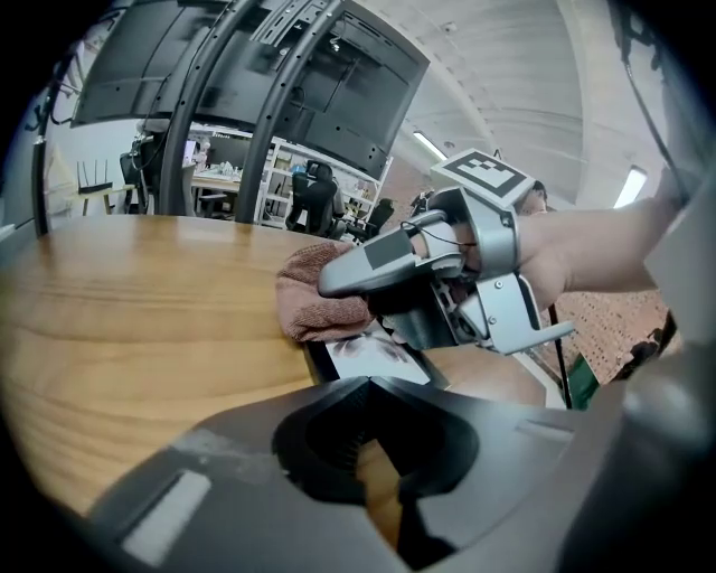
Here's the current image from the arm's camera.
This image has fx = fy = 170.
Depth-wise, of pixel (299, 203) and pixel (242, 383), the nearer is pixel (242, 383).
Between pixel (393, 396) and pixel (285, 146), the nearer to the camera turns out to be pixel (393, 396).
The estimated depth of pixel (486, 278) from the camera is 11.0cm.
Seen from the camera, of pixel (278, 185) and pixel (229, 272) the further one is pixel (278, 185).
